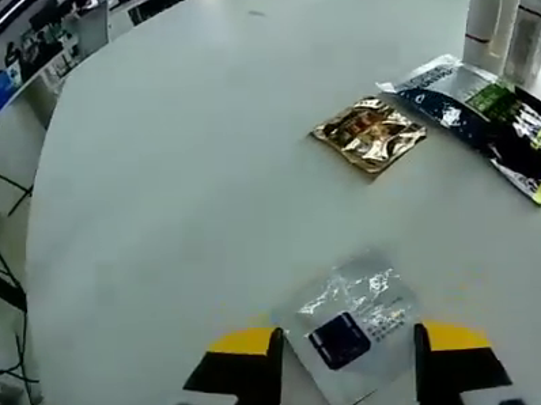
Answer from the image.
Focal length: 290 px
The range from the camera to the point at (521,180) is 13 cm.
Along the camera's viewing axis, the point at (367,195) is 16 cm out.
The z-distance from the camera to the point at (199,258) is 17 cm.
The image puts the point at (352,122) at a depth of 20 cm.
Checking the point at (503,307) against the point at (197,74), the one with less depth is the point at (503,307).
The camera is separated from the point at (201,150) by 23 cm.
